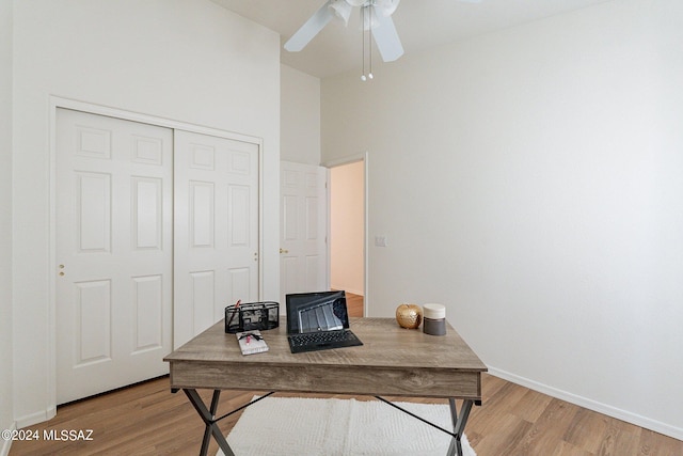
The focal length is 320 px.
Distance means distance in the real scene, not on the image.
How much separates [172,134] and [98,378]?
1857 mm

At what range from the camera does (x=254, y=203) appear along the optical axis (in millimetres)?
3043

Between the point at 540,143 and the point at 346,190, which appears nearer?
the point at 540,143

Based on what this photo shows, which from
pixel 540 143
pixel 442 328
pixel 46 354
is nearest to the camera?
pixel 442 328

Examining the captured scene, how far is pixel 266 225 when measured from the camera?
10.2 feet

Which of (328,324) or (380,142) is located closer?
(328,324)

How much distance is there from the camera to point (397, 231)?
3432 mm

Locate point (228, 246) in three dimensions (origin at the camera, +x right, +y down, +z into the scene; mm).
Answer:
(-1002, 161, 2881)

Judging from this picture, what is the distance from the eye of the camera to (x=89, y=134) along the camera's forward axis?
7.22 ft

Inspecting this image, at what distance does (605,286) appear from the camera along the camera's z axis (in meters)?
2.23

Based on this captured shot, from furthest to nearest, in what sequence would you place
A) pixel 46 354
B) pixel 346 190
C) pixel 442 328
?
1. pixel 346 190
2. pixel 46 354
3. pixel 442 328

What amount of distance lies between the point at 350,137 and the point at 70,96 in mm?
2574

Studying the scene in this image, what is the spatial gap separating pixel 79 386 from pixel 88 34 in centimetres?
235

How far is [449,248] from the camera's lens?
3.02 metres

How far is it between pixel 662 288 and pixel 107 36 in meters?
4.00

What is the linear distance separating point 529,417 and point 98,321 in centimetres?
299

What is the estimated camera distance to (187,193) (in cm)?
264

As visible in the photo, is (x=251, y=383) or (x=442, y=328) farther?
(x=442, y=328)

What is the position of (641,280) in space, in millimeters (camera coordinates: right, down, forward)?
(1955, 340, 2107)

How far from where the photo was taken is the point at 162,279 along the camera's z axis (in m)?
2.54

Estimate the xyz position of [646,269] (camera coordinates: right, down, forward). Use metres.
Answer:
(1.97, 0.27, 2.09)

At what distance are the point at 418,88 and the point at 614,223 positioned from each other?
2.01 meters

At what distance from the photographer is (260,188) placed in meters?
3.07
